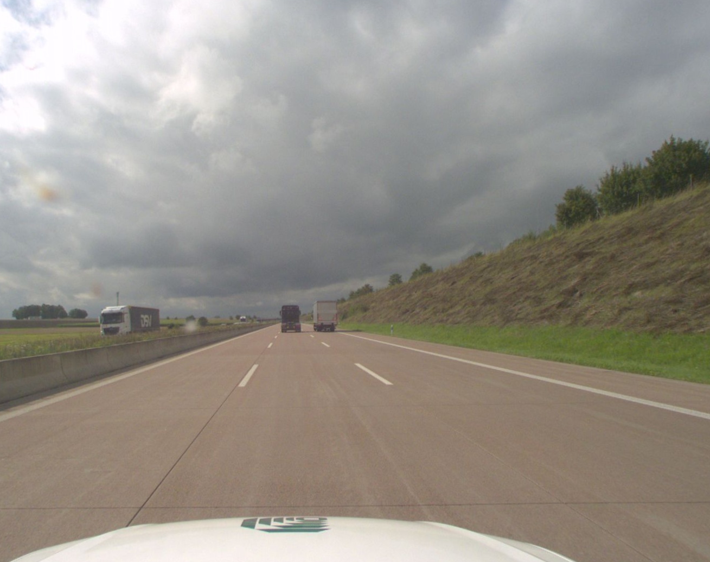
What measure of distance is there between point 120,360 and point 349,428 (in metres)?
12.5

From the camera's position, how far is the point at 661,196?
4559cm

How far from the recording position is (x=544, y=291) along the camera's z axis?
37853 mm

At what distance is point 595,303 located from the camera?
2944 cm

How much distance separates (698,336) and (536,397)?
12.4 meters

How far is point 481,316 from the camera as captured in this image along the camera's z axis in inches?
1694

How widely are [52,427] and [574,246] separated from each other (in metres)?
43.5

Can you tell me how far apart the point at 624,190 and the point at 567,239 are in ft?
20.4

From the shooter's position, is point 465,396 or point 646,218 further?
point 646,218

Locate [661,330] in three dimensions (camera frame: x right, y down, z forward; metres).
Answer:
(11.30, 1.95, 21.84)

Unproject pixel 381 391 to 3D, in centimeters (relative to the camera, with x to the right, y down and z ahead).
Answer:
(45, 230, 1105)

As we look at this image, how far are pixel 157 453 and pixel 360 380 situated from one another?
24.8 feet

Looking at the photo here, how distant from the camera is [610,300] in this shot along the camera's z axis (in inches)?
1116

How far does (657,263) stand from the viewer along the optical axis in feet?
96.1

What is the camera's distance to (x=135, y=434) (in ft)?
22.0

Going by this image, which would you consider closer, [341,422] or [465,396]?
[341,422]

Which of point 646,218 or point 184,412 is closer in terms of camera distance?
point 184,412

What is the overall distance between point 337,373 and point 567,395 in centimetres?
622

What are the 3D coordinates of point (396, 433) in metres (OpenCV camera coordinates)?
(0.49, 2.02, 7.03)

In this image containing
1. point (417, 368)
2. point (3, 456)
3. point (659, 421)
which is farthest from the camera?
point (417, 368)

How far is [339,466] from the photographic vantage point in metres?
5.35

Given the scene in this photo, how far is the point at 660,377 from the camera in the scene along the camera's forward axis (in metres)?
13.7

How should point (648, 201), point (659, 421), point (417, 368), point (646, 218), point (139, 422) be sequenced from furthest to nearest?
point (648, 201) → point (646, 218) → point (417, 368) → point (659, 421) → point (139, 422)
